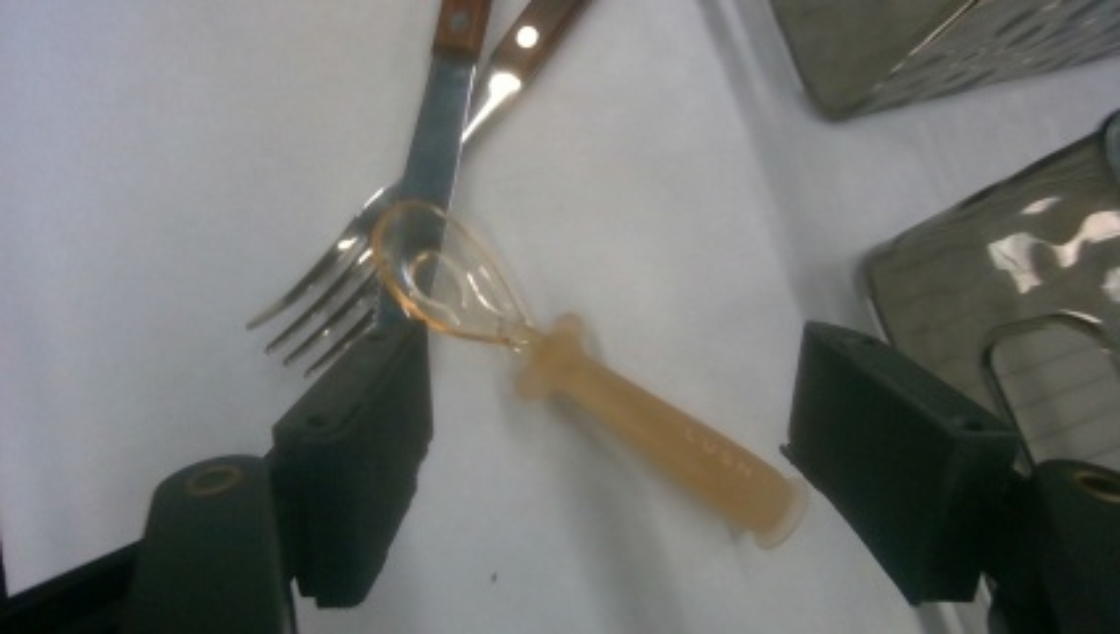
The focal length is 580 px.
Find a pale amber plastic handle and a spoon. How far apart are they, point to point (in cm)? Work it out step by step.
Pale amber plastic handle: pixel (722, 471), depth ≈ 14.9 cm
Spoon: pixel (437, 268), depth ≈ 16.4 cm
Gap in the image plane ≈ 9.4 cm
Depth gap = 16.4 − 14.9 = 1.5 cm
Straight-line distance = √(gap in the image plane² + depth gap²) = √(9.4² + 1.5²) = 9.5 cm
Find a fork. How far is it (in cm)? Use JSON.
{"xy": [339, 273], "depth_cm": 15.8}
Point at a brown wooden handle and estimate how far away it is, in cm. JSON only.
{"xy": [453, 27], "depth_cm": 16.8}
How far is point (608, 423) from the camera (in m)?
0.16
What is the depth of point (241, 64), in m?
0.17
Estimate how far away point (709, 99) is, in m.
0.19
